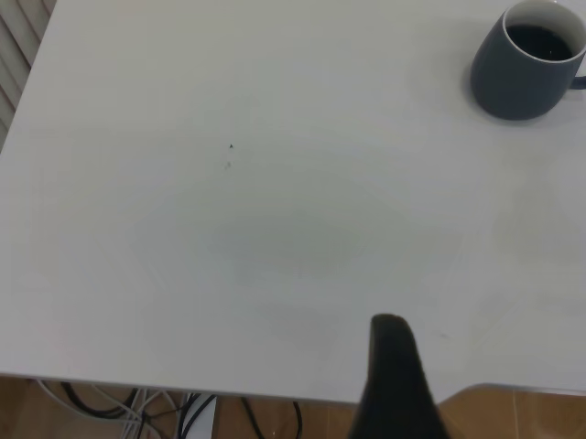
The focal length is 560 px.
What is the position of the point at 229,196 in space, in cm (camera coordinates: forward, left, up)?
(52.2, 6.5, 2.8)

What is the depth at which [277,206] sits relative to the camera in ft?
1.71

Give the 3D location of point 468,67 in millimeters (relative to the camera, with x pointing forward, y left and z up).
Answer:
(599, -179, 169)

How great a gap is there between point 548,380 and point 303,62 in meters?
0.38

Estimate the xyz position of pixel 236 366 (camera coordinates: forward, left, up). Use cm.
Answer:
(45.7, 5.1, -11.4)

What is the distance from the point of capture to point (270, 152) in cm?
54.5

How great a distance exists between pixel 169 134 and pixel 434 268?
0.923 feet

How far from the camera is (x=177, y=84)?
1.884 feet

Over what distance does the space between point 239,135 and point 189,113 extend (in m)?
0.06

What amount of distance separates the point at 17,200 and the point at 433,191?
0.38 metres

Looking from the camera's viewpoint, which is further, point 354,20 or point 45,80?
point 354,20

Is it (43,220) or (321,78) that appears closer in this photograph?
(43,220)

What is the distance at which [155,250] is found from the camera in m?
0.50

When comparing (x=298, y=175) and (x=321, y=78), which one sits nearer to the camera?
(x=298, y=175)

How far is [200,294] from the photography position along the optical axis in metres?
0.48

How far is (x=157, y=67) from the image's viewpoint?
1.913ft

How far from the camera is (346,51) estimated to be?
602mm

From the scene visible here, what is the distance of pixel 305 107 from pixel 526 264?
25.9 cm

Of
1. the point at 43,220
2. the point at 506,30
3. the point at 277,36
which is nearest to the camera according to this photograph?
the point at 43,220

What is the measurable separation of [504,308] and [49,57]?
507 millimetres

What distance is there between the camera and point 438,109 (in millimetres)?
574

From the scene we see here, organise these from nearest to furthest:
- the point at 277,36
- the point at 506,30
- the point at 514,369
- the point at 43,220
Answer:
the point at 514,369 < the point at 43,220 < the point at 506,30 < the point at 277,36

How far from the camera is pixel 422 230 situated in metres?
0.52
